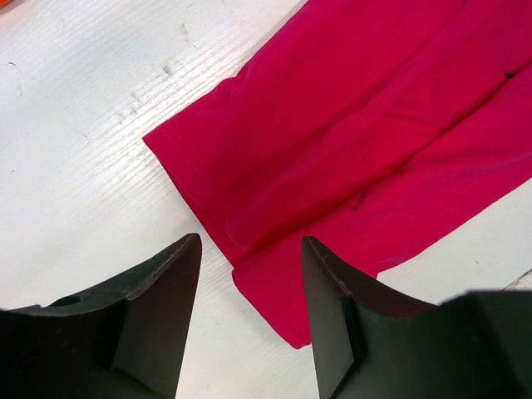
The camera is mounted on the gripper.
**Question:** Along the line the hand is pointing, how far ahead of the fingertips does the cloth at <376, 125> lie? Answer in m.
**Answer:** The cloth at <376, 125> is 0.122 metres ahead.

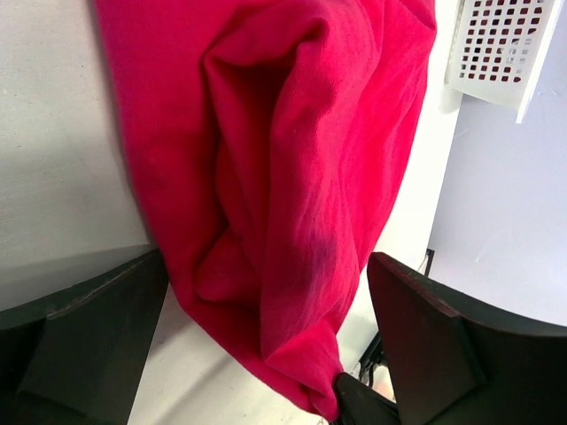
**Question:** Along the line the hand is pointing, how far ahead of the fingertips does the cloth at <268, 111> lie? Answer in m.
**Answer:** The cloth at <268, 111> is 0.024 metres ahead.

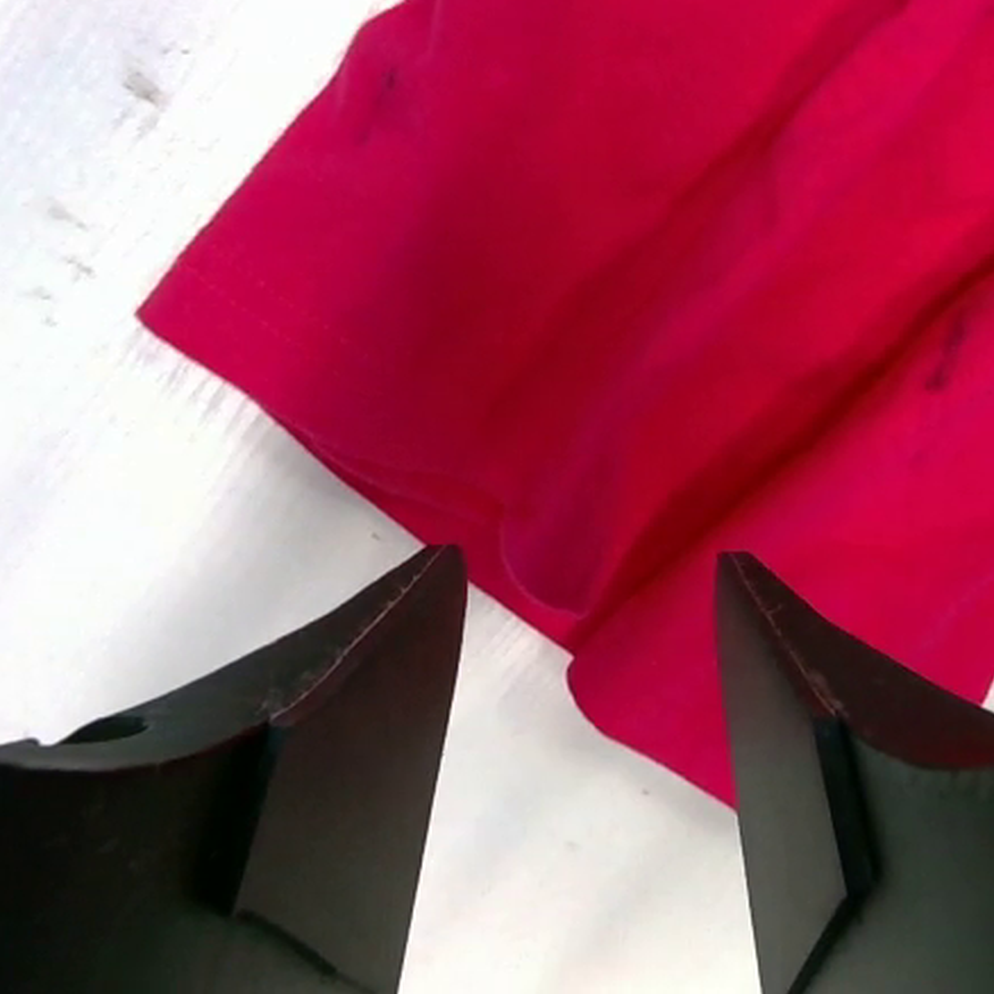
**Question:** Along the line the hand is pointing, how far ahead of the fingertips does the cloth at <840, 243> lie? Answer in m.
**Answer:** The cloth at <840, 243> is 0.078 metres ahead.

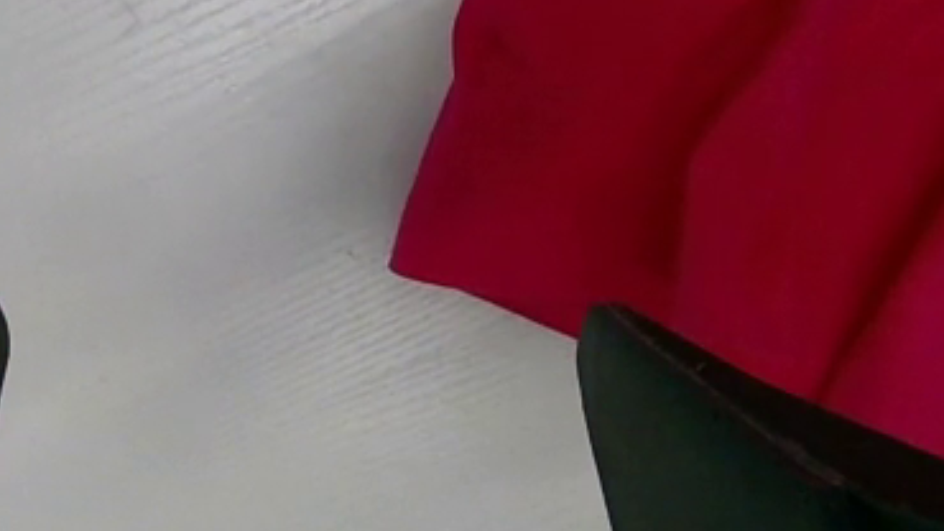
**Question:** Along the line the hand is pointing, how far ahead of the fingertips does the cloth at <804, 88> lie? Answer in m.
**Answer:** The cloth at <804, 88> is 0.099 metres ahead.

